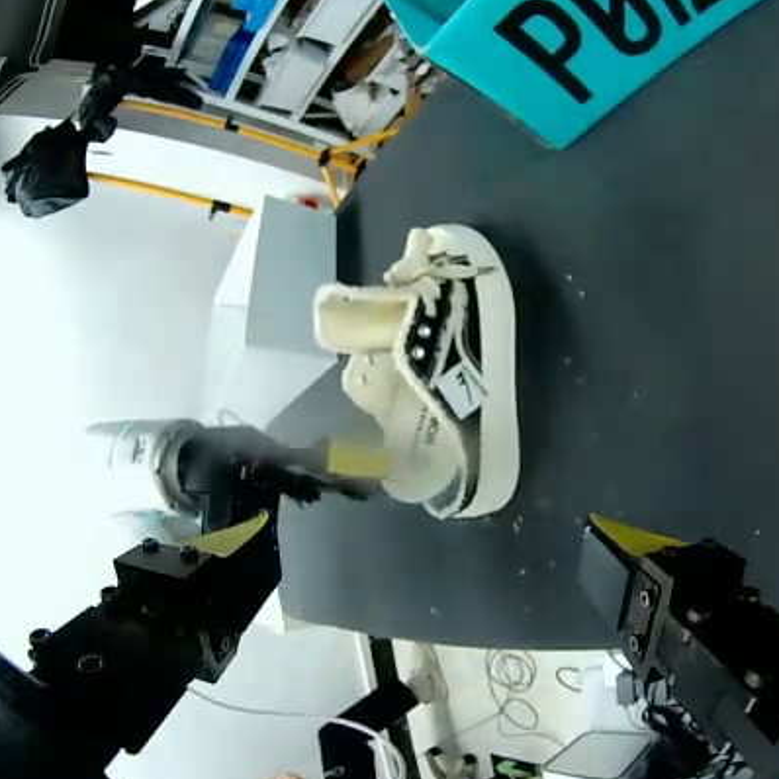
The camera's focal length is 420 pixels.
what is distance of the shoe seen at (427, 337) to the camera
29.8 cm

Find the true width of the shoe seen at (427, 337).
12.8 cm

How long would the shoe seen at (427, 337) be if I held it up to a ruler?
20.4 cm

